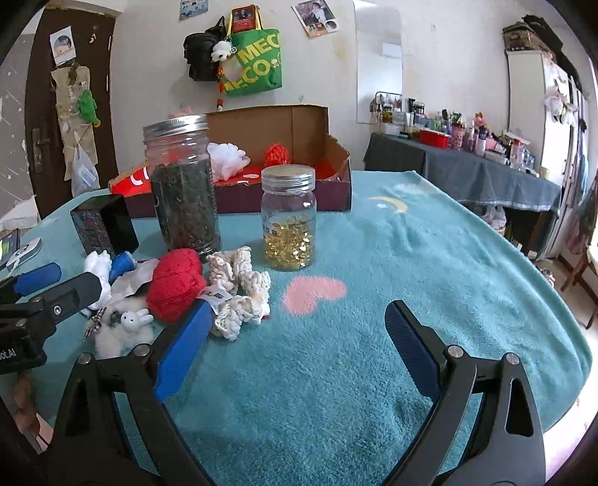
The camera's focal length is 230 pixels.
**Question:** Give me the depth of the spot at pixel 268,208. In cm, please.
**Answer:** 16.9

**Question:** Which is closest to the camera between the spot at pixel 345,186 and the spot at pixel 452,92?
**Answer:** spot at pixel 345,186

**Question:** How far away from the viewer does the spot at pixel 181,400 sit in cm?
**Answer:** 8.8

**Question:** Depth estimate for the spot at pixel 406,137, please. In cm, please.
**Answer:** 107.2

**Question:** Need the closer of the spot at pixel 408,57 and the spot at pixel 231,140 to the camera.
**Answer:** spot at pixel 231,140

**Question:** I'm wondering how far the spot at pixel 408,57 is from the spot at pixel 345,186. In cm, please.
**Answer:** 144.2

**Question:** Straight-line distance, the spot at pixel 231,140 to the spot at pixel 452,92 in cm?
**Answer:** 154.0

